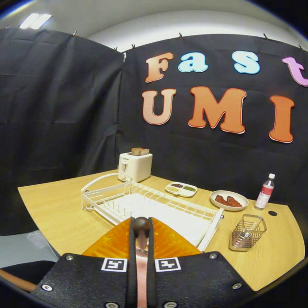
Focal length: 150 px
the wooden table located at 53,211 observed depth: 39.8cm.
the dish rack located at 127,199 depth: 56.0cm.
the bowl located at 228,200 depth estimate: 60.4cm.
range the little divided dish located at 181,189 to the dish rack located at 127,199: 28.0cm.
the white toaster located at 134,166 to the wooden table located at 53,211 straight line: 43.2cm.
